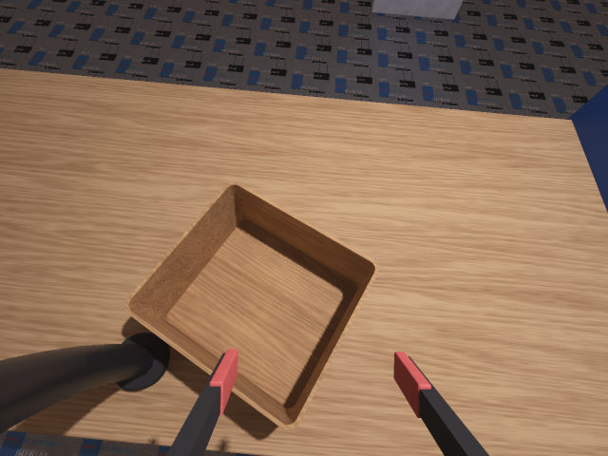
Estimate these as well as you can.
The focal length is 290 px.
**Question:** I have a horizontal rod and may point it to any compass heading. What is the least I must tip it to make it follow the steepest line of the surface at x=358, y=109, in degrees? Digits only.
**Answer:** 0

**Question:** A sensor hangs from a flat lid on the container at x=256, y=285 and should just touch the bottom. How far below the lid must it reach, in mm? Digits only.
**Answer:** 135

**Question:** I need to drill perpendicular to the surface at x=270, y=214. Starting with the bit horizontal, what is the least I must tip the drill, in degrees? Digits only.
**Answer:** 0

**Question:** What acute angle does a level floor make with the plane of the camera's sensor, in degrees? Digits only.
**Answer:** 24

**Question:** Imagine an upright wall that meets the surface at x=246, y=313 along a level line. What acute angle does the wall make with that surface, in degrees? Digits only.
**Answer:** 90

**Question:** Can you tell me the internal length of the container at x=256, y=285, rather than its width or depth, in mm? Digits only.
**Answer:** 279

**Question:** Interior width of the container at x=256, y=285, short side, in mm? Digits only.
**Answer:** 246

